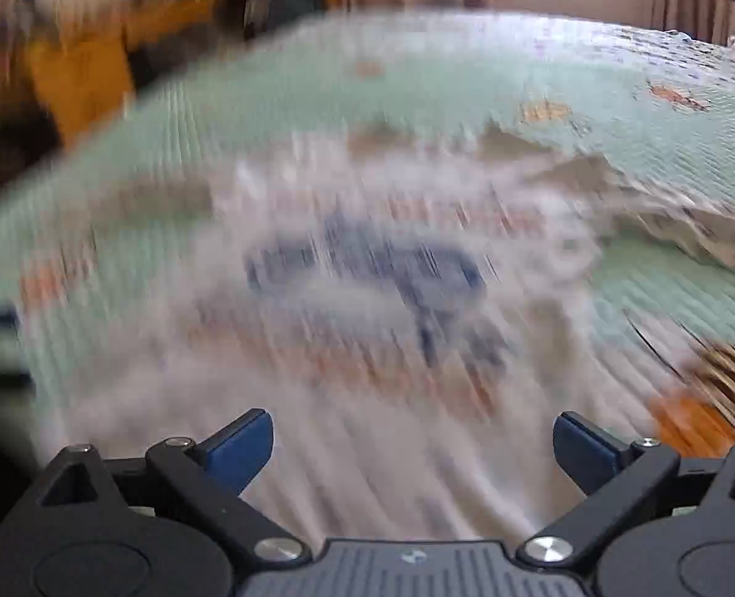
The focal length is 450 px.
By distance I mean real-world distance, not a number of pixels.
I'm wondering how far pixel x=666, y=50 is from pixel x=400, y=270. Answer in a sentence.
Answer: The segment joining pixel x=400, y=270 and pixel x=666, y=50 has a length of 109.2 centimeters.
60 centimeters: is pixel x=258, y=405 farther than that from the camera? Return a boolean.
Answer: False
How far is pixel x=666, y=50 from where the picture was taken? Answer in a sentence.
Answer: The distance between the lens and pixel x=666, y=50 is 86.8 centimeters.
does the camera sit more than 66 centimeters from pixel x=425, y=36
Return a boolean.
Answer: True
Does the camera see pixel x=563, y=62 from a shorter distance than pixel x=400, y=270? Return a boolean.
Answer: False
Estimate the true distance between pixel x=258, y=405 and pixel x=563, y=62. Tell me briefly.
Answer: Straight-line distance, pixel x=258, y=405 to pixel x=563, y=62: 84.3 centimeters.
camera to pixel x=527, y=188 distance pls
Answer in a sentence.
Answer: The picture puts pixel x=527, y=188 at a depth of 38.7 centimeters.
